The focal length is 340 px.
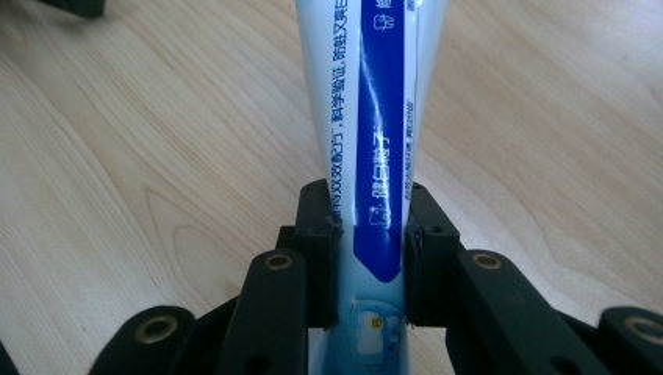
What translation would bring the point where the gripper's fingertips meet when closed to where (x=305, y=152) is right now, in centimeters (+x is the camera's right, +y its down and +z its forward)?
(-2.2, -2.8, 7.5)

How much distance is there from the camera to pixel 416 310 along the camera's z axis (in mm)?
80

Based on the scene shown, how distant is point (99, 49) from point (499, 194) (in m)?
0.257

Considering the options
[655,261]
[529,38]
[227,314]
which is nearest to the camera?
[227,314]

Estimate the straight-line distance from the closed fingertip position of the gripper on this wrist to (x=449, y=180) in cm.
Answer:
8.4

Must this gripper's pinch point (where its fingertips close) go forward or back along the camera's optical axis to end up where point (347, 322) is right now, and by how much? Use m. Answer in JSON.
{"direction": "back", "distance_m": 0.031}

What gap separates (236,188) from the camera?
0.604 feet

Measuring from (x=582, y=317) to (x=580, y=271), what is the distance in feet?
0.069

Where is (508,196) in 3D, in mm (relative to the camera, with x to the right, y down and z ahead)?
(91, 4, 172)

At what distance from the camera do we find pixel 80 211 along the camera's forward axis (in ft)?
0.613

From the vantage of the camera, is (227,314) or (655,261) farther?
(655,261)

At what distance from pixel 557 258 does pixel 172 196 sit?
199 mm

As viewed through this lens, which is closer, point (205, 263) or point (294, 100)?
point (205, 263)

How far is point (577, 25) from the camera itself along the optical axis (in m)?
0.196

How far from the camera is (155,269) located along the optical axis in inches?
6.89

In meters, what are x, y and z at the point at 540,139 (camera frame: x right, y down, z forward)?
(0.112, -0.026, 0.179)

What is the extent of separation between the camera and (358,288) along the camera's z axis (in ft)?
0.268

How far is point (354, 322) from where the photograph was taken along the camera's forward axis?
0.081 meters

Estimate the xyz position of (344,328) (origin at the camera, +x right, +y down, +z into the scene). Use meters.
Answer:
(0.004, 0.034, 0.081)

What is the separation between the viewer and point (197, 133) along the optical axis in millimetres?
195

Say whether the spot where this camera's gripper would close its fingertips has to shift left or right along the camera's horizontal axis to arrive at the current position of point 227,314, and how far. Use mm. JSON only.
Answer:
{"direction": "left", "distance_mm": 30}

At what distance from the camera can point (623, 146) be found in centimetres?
17.5

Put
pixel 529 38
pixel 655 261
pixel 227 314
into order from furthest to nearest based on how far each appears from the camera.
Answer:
1. pixel 529 38
2. pixel 655 261
3. pixel 227 314

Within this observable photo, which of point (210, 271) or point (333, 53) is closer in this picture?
point (333, 53)

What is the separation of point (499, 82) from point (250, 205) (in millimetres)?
154

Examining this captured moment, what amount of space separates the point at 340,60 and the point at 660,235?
18.3cm

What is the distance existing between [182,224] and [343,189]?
12.8 centimetres
